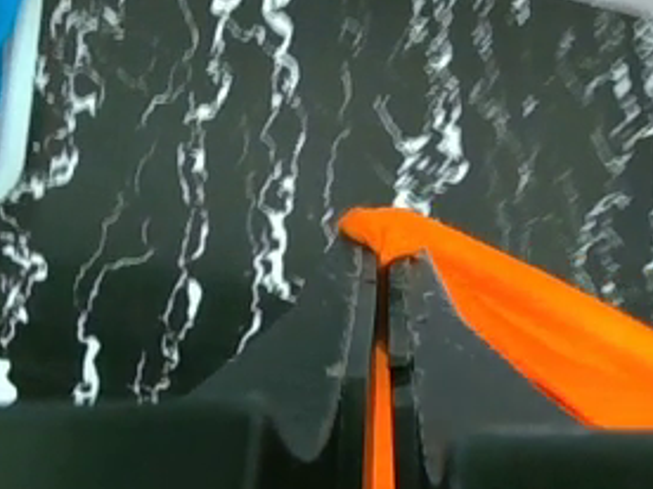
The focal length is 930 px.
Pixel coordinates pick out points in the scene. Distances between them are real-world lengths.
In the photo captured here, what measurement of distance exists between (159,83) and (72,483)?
0.659 meters

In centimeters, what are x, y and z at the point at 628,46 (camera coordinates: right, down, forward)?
(27.4, -18.0, 80.6)

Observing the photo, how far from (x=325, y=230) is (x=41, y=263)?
19.1 centimetres

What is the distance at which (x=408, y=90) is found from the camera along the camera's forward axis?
28.63 inches

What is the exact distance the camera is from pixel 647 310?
0.712m

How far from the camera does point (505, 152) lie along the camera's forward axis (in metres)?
0.729

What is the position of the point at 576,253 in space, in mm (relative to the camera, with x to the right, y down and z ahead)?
(195, 7, 713)

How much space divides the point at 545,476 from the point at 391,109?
69.4cm

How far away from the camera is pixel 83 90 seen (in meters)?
0.656

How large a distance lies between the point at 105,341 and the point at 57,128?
5.99 inches

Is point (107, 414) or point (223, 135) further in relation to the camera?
point (223, 135)

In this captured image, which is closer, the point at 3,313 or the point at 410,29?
the point at 3,313

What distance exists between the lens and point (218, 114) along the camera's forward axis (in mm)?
676

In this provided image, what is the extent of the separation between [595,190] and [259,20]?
303mm

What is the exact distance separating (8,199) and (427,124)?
0.311 metres

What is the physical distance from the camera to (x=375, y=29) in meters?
0.740

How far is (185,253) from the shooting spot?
633 mm

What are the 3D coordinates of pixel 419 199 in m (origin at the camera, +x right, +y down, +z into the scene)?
(0.071, -0.035, 0.694)

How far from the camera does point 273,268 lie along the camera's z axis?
25.41 inches

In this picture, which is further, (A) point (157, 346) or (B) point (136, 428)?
(A) point (157, 346)

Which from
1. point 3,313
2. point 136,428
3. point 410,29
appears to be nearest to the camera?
point 136,428

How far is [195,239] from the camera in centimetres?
63.8

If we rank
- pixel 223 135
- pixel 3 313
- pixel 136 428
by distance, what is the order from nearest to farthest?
pixel 136 428, pixel 3 313, pixel 223 135
